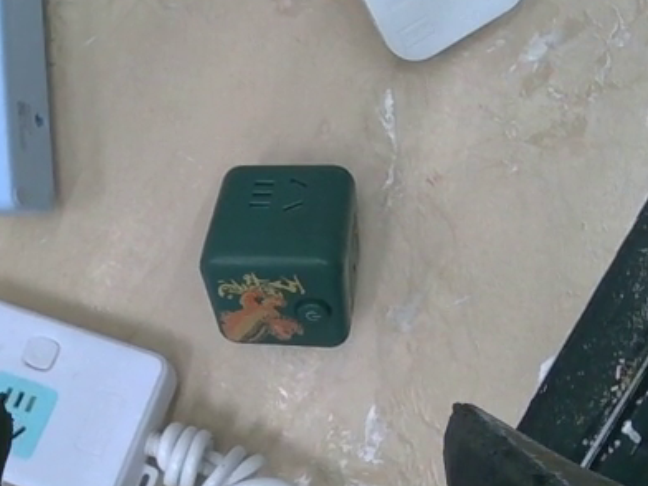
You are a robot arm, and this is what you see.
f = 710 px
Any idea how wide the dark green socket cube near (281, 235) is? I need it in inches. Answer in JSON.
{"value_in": 2.3}

